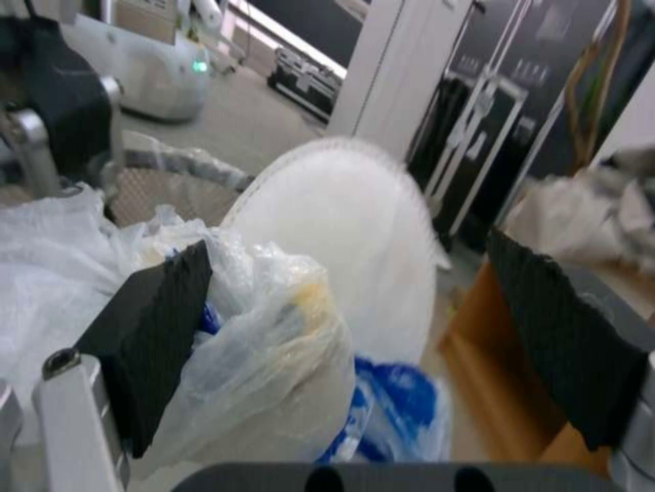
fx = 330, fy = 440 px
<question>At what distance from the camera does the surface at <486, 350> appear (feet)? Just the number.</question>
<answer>3.3</answer>
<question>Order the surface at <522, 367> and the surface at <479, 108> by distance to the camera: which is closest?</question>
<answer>surface at <522, 367></answer>
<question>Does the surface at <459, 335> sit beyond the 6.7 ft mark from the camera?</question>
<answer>no</answer>
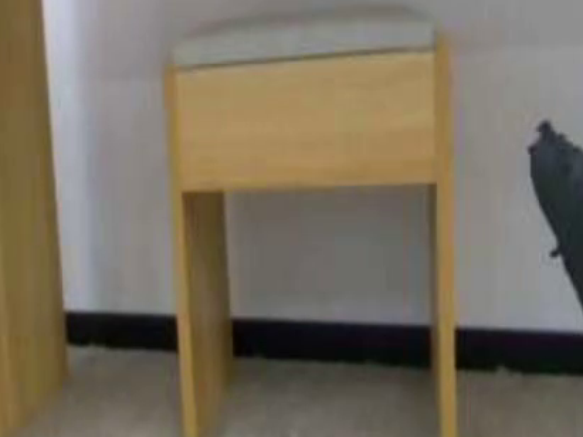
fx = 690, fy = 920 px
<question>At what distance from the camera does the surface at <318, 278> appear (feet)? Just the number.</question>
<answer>3.6</answer>
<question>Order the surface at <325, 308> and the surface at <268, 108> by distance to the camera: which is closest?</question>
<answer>surface at <268, 108></answer>
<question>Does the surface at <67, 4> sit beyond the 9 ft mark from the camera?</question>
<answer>no</answer>
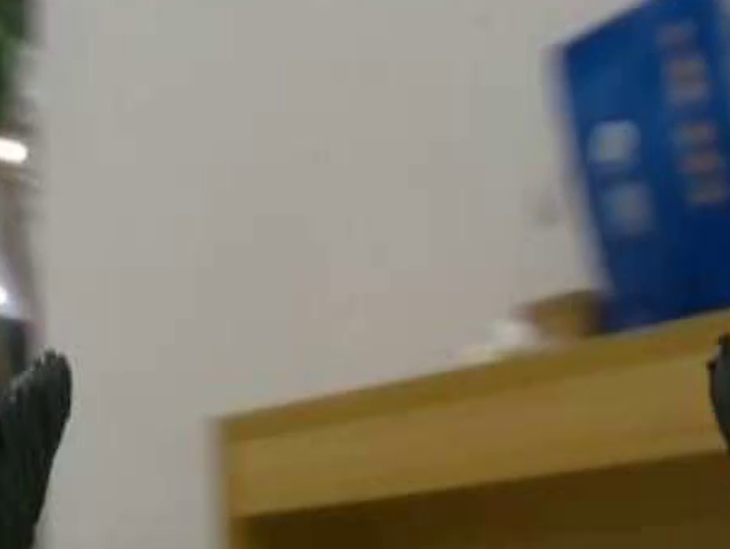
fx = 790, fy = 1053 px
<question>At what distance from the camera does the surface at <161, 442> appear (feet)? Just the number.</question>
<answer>5.3</answer>
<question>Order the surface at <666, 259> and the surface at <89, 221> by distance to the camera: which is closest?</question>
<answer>surface at <666, 259></answer>
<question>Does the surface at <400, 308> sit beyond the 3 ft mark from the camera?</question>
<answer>yes</answer>
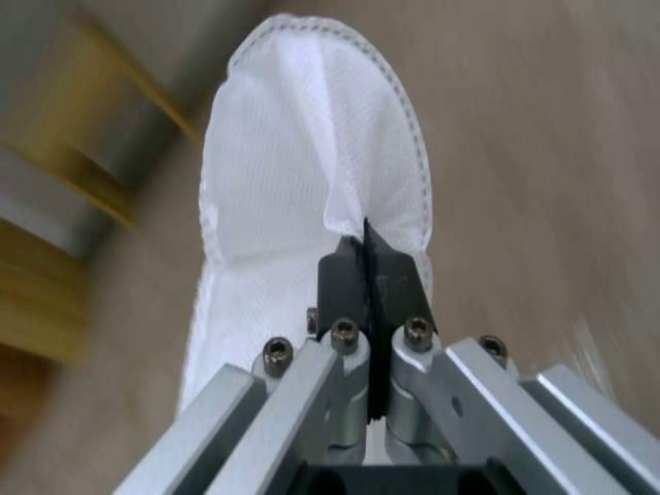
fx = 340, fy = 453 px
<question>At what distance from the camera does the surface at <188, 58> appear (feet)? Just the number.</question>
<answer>4.1</answer>
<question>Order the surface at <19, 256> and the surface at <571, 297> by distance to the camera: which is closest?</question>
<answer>surface at <571, 297></answer>
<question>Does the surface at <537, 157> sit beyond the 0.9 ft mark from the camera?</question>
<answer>yes</answer>
